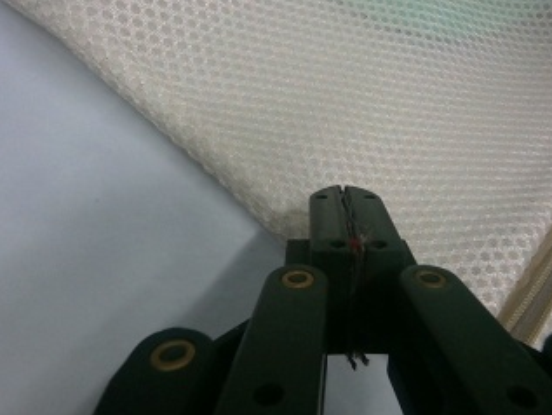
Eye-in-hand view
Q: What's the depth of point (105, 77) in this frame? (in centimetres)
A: 11.9
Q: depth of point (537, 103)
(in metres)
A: 0.137
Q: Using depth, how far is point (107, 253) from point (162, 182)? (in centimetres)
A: 2.5
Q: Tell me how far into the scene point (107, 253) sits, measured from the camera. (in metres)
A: 0.103
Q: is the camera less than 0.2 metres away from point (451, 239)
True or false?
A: True.
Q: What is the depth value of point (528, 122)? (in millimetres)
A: 132
